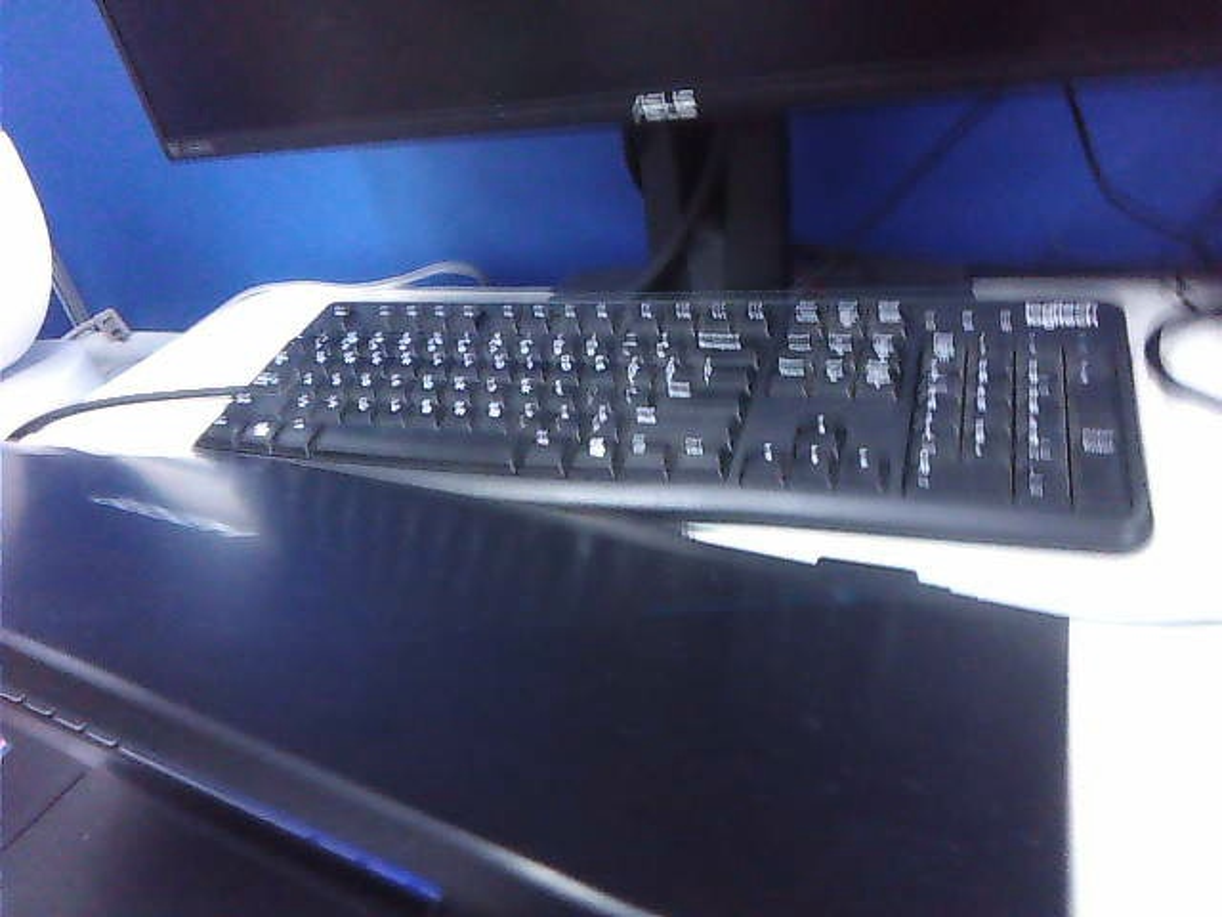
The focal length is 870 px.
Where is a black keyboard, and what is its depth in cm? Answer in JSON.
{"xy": [948, 415], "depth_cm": 35.9}
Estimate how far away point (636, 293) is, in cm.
48.3
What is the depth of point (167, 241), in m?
0.746
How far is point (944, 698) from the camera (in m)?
0.235
